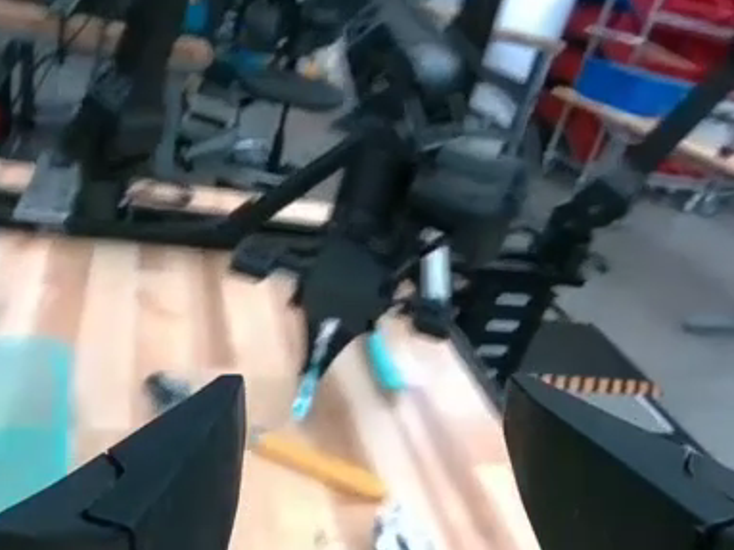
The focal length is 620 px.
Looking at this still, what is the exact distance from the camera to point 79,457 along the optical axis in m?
0.393

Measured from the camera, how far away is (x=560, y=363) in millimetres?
2422

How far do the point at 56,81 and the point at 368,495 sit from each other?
9.497 ft

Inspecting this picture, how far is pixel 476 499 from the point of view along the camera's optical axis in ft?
1.519

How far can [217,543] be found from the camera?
0.278ft

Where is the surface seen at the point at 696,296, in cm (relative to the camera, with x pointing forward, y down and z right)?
(355.0, 12.0, 180.6)

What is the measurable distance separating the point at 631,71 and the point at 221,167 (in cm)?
231.9

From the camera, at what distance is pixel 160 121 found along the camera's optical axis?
2.014ft

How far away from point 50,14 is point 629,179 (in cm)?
159.7

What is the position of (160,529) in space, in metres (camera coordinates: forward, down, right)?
(0.063, 0.027, -0.022)

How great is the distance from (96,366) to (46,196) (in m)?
0.271

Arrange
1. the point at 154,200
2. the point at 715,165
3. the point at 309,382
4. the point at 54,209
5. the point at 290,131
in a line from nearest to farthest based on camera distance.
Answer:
the point at 309,382 → the point at 54,209 → the point at 154,200 → the point at 715,165 → the point at 290,131

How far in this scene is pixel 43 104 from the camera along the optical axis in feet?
8.570

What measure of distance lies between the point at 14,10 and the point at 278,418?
165.7 cm

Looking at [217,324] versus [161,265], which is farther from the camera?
[161,265]

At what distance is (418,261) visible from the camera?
0.458 m

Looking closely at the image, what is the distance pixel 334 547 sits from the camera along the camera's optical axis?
38.8 centimetres

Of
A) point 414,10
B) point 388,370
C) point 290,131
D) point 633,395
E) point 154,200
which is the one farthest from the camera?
point 290,131

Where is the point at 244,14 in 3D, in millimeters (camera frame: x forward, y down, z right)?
(2017, -846, -402)

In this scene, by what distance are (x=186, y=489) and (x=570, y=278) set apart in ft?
2.814

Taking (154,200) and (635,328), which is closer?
(154,200)

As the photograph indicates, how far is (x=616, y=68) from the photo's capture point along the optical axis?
3650 mm

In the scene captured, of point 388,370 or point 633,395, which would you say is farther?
point 633,395
